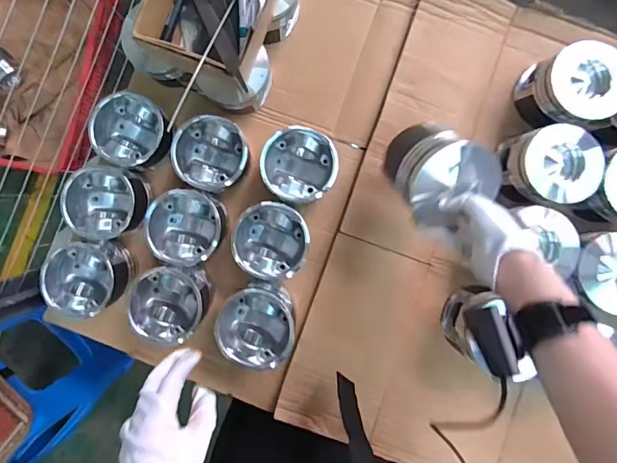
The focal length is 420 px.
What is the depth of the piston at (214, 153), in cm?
64.0
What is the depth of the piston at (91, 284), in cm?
65.4
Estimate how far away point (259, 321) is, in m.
0.593
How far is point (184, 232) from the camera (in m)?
0.610
